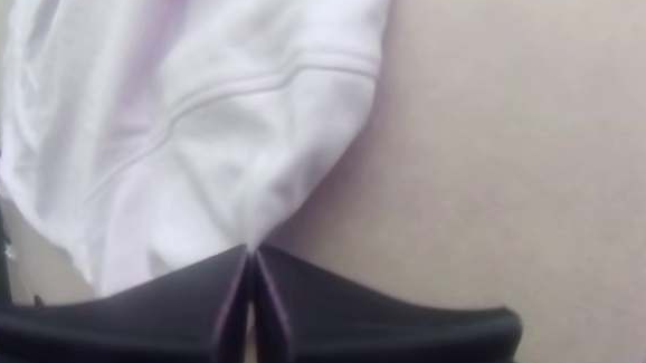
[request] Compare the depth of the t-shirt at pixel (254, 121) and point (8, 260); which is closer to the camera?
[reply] t-shirt at pixel (254, 121)
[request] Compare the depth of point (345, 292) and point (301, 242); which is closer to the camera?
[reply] point (345, 292)
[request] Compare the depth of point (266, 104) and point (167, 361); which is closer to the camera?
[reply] point (167, 361)
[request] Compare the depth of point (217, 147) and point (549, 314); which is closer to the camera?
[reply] point (549, 314)
